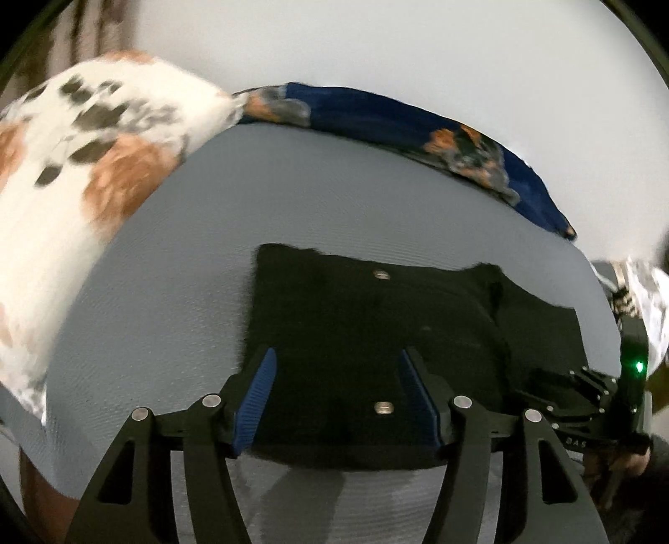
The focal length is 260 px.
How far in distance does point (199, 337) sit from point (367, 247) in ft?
0.64

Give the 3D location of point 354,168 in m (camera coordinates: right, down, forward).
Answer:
(0.031, -0.185, 0.389)

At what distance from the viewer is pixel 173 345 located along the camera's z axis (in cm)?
16.6

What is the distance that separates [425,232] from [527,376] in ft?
0.75

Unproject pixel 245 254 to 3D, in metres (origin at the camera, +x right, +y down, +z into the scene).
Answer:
(-0.085, -0.027, 0.233)

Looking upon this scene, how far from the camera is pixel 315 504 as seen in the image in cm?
13.0

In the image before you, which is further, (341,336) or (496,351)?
(496,351)

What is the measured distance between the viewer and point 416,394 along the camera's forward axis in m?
0.09

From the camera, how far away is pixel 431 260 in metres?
0.30

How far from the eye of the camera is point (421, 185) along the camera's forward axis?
42.2cm

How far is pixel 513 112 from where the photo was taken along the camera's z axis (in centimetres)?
41.5

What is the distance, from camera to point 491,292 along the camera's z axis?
271 mm

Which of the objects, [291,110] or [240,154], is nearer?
[240,154]

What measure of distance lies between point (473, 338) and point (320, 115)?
1.488 ft

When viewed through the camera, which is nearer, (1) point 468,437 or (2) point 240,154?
(1) point 468,437

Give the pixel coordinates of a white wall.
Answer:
(376,42)

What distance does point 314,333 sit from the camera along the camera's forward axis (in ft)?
0.54

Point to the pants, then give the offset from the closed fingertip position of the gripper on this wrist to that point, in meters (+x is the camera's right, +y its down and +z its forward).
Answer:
(376, 335), offset (0.030, 0.002, 0.049)

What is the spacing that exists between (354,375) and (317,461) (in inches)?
2.40
